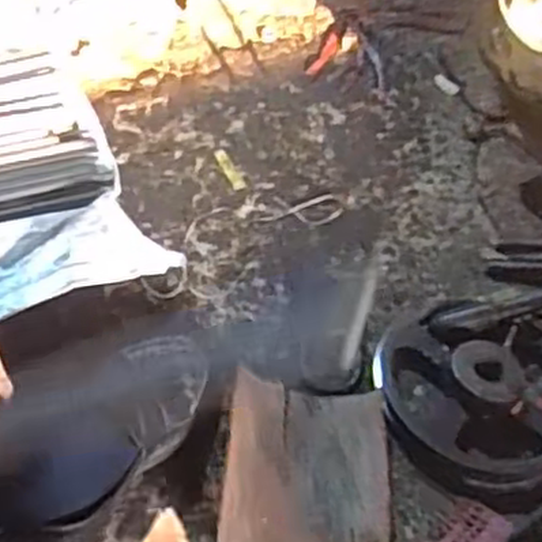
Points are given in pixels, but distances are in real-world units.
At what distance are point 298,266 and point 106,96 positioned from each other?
1.039ft

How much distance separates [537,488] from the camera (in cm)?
77.1

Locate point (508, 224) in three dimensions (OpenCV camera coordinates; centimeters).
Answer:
(26.1, -5.0, 97.3)

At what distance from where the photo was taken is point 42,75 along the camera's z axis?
92.6 cm

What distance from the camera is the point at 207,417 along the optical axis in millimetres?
754

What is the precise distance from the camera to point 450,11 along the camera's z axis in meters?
1.169

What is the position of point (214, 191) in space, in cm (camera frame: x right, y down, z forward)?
(-6.5, -8.9, 93.7)

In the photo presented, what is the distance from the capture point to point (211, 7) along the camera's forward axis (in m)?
1.088

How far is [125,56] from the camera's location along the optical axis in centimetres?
102.7

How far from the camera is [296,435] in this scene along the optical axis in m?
0.758

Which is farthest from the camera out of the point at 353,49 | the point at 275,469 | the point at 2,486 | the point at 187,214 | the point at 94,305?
the point at 353,49

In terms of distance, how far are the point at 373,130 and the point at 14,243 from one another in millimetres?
461

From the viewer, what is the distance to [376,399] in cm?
77.9

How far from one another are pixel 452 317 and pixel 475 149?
26.1 centimetres

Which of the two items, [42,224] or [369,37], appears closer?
[42,224]

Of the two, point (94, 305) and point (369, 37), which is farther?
point (369, 37)

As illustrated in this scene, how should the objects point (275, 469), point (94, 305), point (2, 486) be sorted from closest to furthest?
point (2, 486) < point (275, 469) < point (94, 305)

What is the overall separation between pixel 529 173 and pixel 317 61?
0.287 m

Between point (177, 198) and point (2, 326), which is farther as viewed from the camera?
point (177, 198)

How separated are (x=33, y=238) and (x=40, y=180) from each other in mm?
74

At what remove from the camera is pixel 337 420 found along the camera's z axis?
76.9cm

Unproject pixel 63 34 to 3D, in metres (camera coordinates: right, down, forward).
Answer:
(-0.258, -0.291, 1.020)

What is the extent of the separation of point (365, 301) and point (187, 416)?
262 mm
